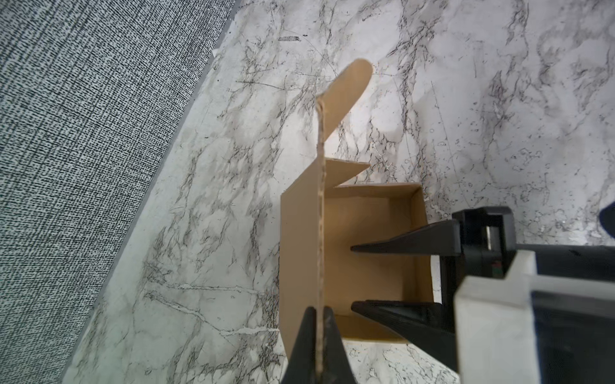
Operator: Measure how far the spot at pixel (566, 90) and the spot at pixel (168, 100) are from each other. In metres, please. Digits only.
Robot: 0.607
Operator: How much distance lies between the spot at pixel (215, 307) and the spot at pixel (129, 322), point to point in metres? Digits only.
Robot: 0.150
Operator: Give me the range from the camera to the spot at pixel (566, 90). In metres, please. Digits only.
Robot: 0.270
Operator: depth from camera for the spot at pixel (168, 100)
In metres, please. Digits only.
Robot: 0.404
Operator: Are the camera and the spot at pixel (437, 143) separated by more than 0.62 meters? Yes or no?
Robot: No.
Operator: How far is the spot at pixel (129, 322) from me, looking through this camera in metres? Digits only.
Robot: 0.331
